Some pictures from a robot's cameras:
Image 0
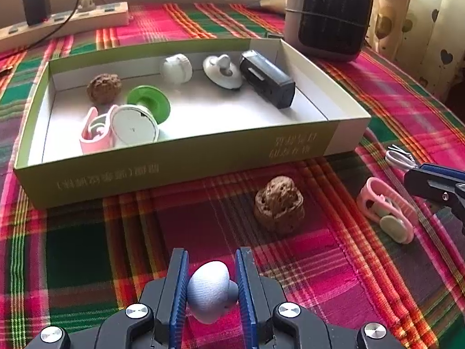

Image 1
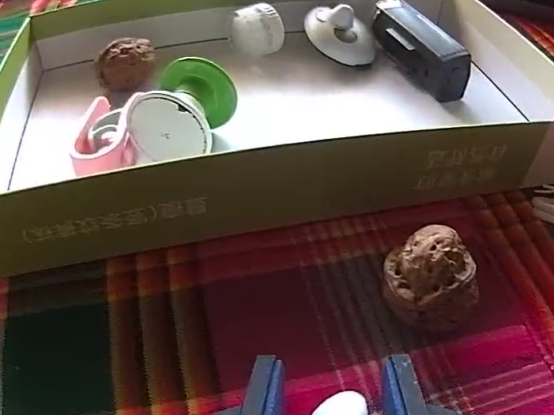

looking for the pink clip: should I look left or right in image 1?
Left.

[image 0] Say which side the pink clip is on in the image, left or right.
Right.

